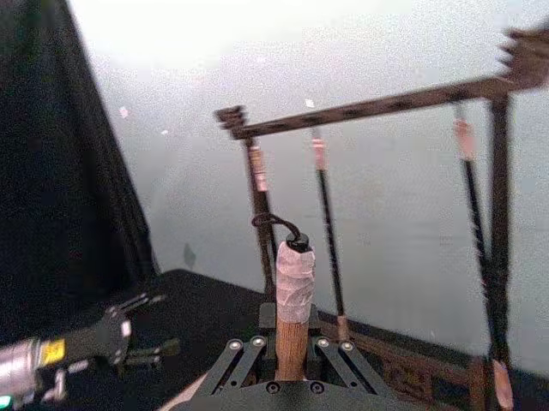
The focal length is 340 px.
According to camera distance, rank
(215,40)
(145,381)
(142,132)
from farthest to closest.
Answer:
(142,132) > (215,40) > (145,381)

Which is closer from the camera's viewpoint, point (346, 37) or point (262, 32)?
point (346, 37)

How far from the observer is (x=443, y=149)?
397 mm

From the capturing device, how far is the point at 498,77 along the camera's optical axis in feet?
0.684

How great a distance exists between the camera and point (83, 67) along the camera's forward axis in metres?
0.940

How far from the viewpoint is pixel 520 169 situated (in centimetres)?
35.2

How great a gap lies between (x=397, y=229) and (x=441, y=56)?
0.222 metres

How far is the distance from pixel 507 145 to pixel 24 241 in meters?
1.034

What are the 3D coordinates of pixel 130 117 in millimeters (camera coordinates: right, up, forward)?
(-380, 237, 901)

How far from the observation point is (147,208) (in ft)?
3.287

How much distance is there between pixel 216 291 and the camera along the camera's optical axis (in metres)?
0.774

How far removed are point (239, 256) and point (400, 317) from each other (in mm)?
362

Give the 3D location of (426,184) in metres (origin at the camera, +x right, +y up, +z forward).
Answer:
(0.194, 0.027, 0.423)

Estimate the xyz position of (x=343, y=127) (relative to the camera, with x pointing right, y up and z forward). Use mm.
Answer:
(101, 112, 479)

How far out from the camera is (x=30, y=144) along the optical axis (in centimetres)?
87.5

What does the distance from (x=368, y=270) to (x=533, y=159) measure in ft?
0.857

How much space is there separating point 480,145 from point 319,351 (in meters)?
0.341

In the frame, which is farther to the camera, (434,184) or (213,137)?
(213,137)

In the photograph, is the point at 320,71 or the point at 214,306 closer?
the point at 320,71

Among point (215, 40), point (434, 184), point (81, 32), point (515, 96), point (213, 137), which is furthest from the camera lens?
point (81, 32)

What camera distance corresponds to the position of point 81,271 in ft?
3.141

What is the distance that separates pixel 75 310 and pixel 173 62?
73.3cm

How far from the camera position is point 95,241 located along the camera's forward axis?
38.77 inches
